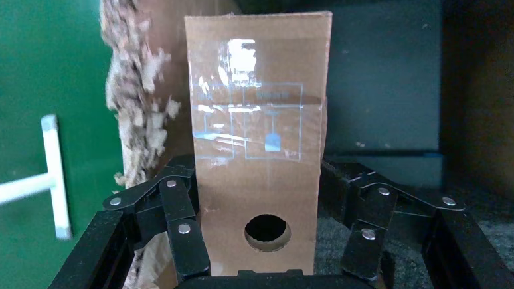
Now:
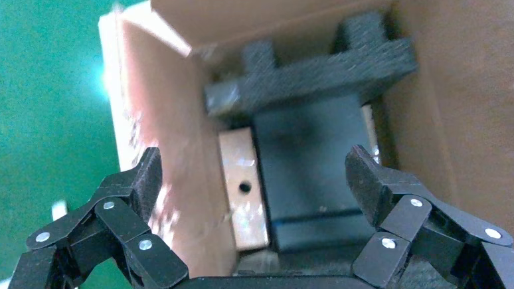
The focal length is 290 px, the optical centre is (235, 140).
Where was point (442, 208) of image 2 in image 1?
on the gripper
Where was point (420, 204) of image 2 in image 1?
on the gripper
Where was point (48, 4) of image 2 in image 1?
out of view
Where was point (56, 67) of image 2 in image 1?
out of view
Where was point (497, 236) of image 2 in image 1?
on the gripper
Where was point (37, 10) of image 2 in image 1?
out of view
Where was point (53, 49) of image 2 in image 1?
out of view
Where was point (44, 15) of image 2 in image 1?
out of view
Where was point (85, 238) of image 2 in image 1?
on the gripper
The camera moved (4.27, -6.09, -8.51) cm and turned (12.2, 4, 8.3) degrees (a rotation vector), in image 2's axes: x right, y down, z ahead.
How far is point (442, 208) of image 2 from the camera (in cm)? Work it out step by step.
Same point in image 1: it moves with the camera, so can't triangulate
Depth by eye ~ 10.2 cm
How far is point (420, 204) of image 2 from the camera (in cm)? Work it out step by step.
Same point in image 1: it moves with the camera, so can't triangulate
Depth by eye ~ 10.2 cm
